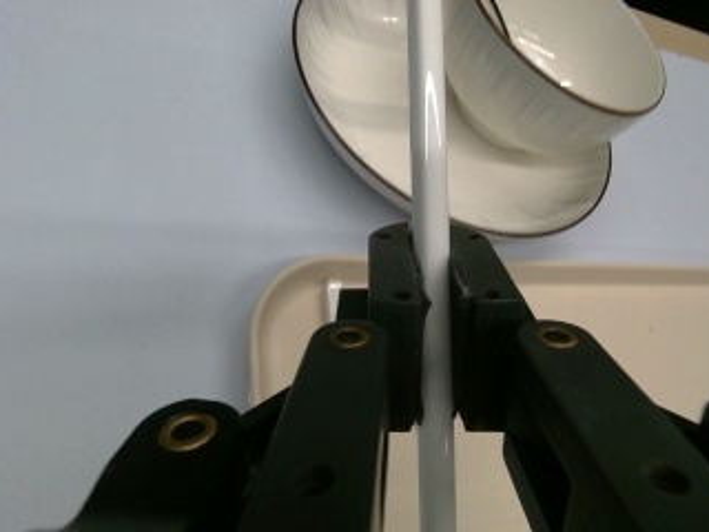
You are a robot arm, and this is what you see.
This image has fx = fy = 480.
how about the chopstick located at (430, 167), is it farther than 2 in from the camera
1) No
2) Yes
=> 2
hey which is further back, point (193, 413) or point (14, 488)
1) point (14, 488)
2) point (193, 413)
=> 1
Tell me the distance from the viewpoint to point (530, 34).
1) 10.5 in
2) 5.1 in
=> 1
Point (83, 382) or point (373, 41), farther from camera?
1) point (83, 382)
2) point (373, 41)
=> 2
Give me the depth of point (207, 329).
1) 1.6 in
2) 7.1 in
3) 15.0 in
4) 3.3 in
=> 2
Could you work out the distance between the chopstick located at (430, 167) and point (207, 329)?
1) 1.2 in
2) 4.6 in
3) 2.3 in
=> 2
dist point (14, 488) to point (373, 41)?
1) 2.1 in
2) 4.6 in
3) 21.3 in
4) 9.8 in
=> 4
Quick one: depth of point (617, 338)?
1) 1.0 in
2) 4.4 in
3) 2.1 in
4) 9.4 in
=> 4
